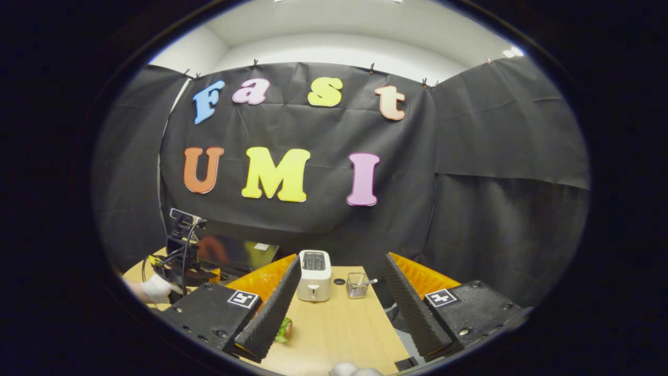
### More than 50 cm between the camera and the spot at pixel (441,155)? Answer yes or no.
yes

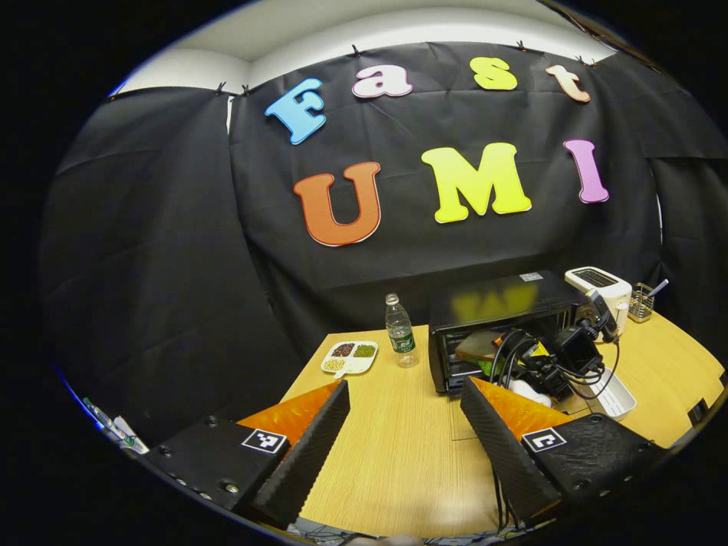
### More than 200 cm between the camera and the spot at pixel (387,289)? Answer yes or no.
no

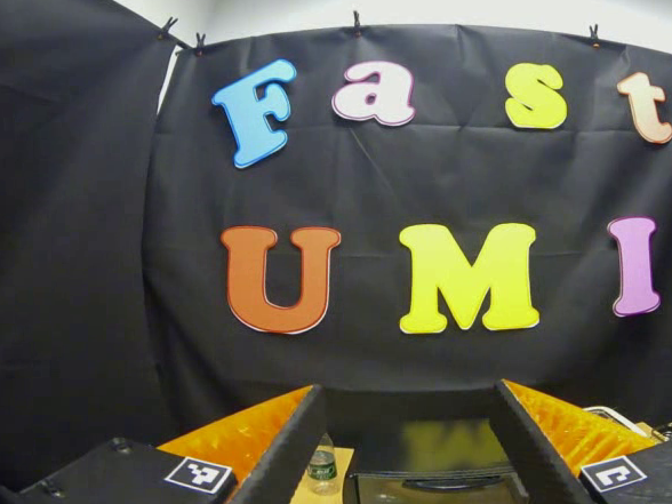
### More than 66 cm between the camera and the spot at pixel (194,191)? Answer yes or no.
yes

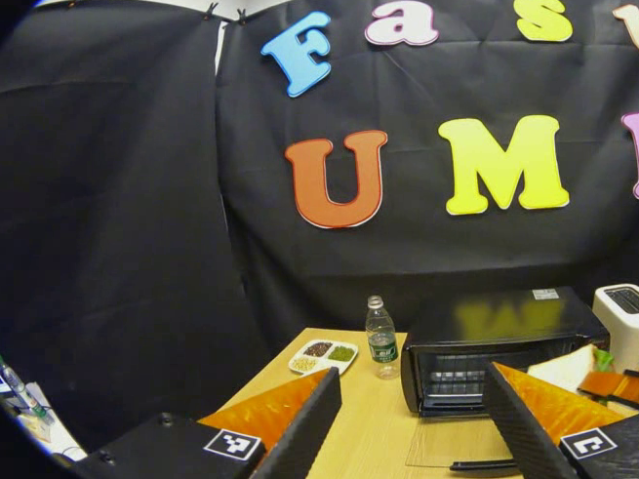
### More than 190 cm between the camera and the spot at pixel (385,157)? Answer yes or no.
no

